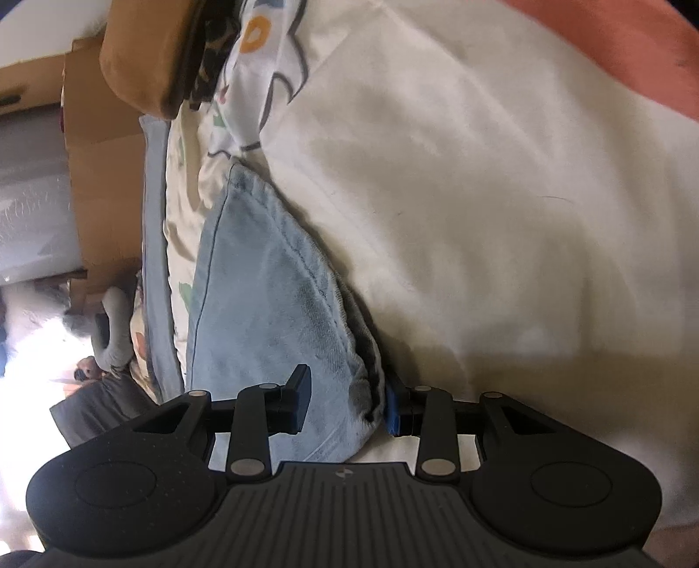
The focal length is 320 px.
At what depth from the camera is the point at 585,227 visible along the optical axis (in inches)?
2.73

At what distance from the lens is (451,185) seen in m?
0.098

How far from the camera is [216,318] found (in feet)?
0.985

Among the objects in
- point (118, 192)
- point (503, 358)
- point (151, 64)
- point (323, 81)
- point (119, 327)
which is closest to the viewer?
point (503, 358)

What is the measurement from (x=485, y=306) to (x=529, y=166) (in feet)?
0.154

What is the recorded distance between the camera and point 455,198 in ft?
0.321

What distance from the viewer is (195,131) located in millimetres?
275

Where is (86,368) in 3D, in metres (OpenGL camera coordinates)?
(-1.014, -0.270, -0.907)

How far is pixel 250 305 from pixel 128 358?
95.4 centimetres

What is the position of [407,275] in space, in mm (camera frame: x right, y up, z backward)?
(21, 9, -116)

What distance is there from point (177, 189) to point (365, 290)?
0.360 metres

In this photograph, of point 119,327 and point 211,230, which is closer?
point 211,230

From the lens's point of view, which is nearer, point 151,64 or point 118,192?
point 151,64

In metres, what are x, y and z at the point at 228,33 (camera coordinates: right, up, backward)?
(-0.095, 0.208, -0.175)

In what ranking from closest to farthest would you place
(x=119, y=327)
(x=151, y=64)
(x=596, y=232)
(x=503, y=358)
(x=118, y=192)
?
(x=596, y=232) → (x=503, y=358) → (x=151, y=64) → (x=118, y=192) → (x=119, y=327)

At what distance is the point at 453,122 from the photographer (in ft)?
0.293

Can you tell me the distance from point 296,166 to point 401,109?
0.245 feet

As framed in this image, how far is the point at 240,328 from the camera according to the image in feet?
0.854

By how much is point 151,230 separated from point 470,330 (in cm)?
63.2

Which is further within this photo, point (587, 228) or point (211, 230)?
point (211, 230)

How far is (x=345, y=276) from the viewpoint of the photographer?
0.167 meters

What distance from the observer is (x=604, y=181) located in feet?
0.199

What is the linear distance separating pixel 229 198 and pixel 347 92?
0.138 metres
